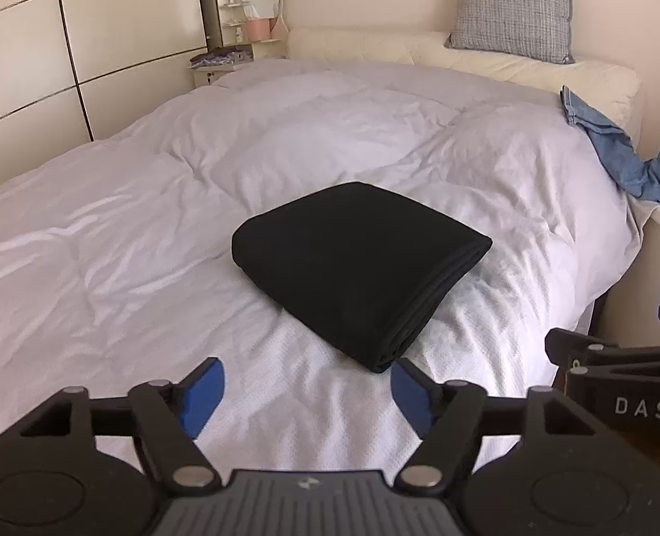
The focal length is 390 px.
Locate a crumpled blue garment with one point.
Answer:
[652,166]

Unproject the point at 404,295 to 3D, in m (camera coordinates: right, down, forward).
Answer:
(0.073, 0.026, 0.377)

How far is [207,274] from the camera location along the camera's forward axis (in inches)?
20.05

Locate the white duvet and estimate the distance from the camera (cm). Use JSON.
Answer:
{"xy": [82, 261], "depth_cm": 56.9}

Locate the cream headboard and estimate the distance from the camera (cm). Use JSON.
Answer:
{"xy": [499, 61], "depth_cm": 94.7}

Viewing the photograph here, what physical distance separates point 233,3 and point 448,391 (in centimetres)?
220.1

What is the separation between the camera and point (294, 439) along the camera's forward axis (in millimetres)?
298

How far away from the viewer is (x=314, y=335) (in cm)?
39.2

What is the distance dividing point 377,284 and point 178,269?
307 millimetres

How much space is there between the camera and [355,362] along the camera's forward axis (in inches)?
14.46

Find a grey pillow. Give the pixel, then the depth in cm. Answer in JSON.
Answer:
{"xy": [516, 5], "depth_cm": 83.5}

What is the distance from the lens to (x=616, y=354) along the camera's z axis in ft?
0.379

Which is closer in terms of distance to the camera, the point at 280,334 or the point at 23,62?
the point at 280,334

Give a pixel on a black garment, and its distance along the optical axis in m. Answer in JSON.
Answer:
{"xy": [360, 265], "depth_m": 0.416}

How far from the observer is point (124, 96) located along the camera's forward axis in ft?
5.759

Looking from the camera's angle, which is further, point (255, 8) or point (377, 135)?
point (255, 8)

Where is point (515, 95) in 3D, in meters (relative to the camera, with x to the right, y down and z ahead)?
(0.475, -0.437, 0.841)

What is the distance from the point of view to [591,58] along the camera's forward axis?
2.737 ft

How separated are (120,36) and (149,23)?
172mm

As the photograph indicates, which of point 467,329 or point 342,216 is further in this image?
point 342,216

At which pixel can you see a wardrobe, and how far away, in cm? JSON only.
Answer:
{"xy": [56, 51], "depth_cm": 140.0}

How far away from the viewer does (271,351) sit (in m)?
0.372

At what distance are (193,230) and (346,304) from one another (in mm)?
346
